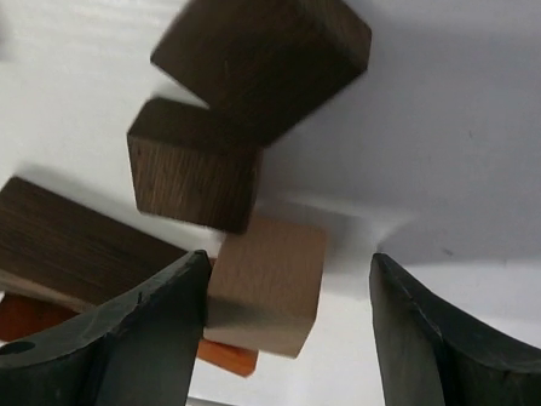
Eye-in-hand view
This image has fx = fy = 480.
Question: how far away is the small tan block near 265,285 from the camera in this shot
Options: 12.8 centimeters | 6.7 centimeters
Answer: 12.8 centimeters

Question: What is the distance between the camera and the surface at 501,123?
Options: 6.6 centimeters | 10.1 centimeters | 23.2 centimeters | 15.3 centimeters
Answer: 10.1 centimeters

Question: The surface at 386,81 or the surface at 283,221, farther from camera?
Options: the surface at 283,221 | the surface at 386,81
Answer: the surface at 283,221

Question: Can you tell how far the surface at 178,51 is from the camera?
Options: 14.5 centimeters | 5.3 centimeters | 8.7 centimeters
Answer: 8.7 centimeters

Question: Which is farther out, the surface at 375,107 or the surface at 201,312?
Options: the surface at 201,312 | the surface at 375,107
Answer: the surface at 201,312

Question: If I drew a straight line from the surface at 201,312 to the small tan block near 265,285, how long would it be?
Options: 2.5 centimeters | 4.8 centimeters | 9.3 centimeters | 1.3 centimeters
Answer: 2.5 centimeters

